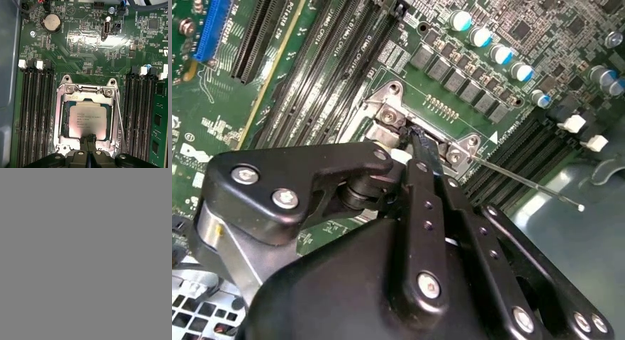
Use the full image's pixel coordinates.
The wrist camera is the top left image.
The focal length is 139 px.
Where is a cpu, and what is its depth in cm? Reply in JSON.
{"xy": [86, 117], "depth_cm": 16.2}
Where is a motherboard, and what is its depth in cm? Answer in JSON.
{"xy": [82, 45], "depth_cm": 17.2}
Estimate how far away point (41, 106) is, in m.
0.171
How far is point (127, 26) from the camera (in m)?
0.170
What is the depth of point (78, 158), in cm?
10.1
